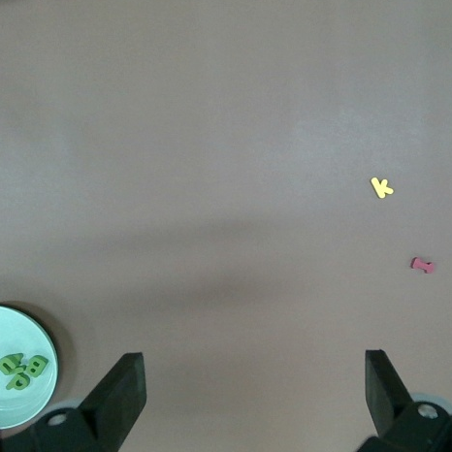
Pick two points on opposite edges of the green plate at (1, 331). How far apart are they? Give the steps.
Actual size ≈ 18.6 cm
Edge pixels: (13, 309), (13, 426)
Size in pixels = 426 - 309 = 117 px
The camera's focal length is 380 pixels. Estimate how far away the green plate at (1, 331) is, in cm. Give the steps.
Depth = focal length × actual size / size in pixels = 380 × 18.6 / 117 = 60.4 cm
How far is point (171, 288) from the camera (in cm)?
58.5
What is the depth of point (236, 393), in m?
0.602
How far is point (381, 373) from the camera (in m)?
0.127
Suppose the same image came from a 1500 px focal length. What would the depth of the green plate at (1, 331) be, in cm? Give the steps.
Depth = focal length × actual size / size in pixels = 1500 × 18.6 / 117 = 238.5 cm
